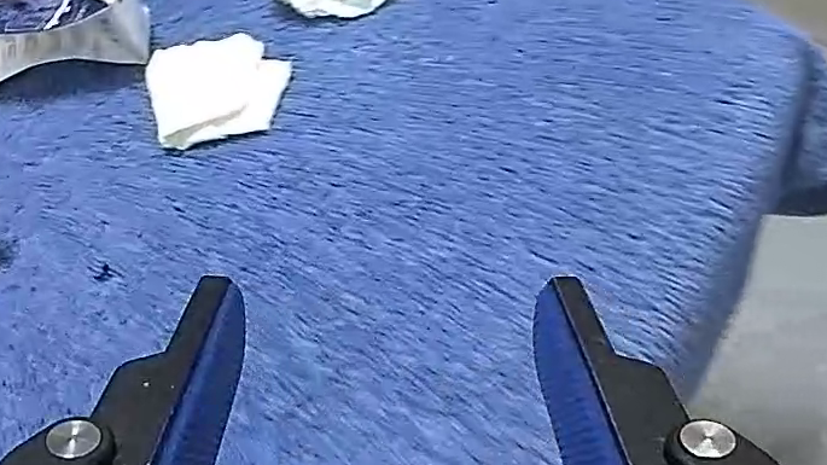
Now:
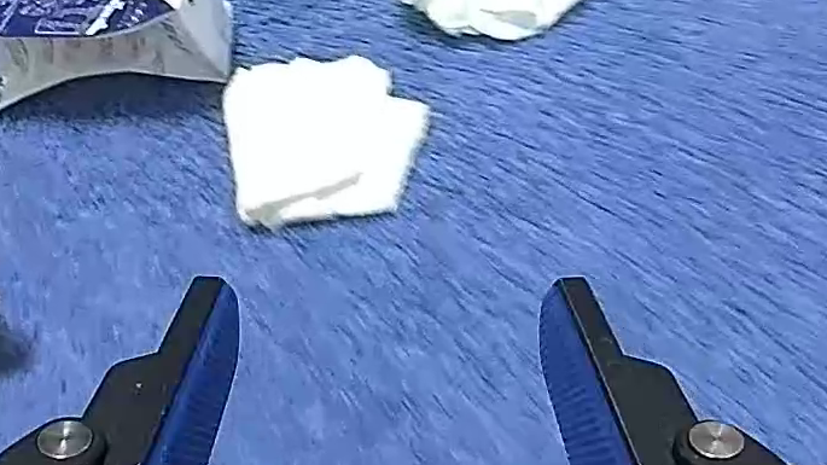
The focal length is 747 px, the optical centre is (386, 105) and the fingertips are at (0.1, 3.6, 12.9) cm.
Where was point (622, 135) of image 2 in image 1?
[429, 72]
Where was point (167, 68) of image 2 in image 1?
[103, 55]
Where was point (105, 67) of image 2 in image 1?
[56, 56]
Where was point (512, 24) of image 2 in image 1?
[353, 6]
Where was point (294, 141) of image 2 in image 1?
[197, 92]
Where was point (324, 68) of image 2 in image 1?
[217, 44]
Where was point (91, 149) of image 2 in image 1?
[48, 117]
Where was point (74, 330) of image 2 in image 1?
[42, 233]
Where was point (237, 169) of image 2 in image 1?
[157, 117]
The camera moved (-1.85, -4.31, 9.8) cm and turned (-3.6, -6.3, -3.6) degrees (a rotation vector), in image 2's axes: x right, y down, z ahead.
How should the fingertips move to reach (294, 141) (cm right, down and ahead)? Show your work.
Match in image 1: (197, 92)
Lens distortion: small
Corrected for the turn = (197, 92) rotated by (3.6, 6.3, 3.6) degrees = (284, 37)
Parallax in y = 37 − 141 = -104 px
Pixels from centre = 37 − 105 = -68 px
Depth = (focal length × move down − pixels from centre × move ahead) ÷ parallax = (747 × (-4.31) − (-68) × 9.8) ÷ (-104) = (-3219.57 − (-666.4)) ÷ (-104) = -2553.17 ÷ (-104) = 24.5 cm
Right of the camera = (x − centre x) × depth ÷ focal length = (294 − 386) × 24.5 ÷ 747 = -3.0 cm
Down from the camera = (y − centre y) × depth ÷ focal length = (141 − 105) × 24.5 ÷ 747 = 1.2 cm
Offset = (right, down, depth) − fingertips = (-3.0, 1.2, 24.5) − (0.1, 3.6, 12.9) = (-3.1, -2.4, 11.6) cm
Between the fingers? no
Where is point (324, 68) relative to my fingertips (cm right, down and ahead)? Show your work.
Match in image 1: (217, 44)
Lens distortion: small
Corrected for the turn = (217, 44) rotated by (3.6, 6.3, 3.6) degrees = (306, -10)
Parallax in y = -10 − 68 = -78 px
Pixels from centre = -10 − 105 = -115 px
Depth = (focal length × move down − pixels from centre × move ahead) ÷ parallax = (747 × (-4.31) − (-115) × 9.8) ÷ (-78) = (-3219.57 − (-1127)) ÷ (-78) = -2092.57 ÷ (-78) = 26.8 cm
Right of the camera = (x − centre x) × depth ÷ focal length = (324 − 386) × 26.8 ÷ 747 = -2.2 cm
Down from the camera = (y − centre y) × depth ÷ focal length = (68 − 105) × 26.8 ÷ 747 = -1.3 cm
Offset = (right, down, depth) − fingertips = (-2.2, -1.3, 26.8) − (0.1, 3.6, 12.9) = (-2.3, -4.9, 13.9) cm
Between the fingers? no
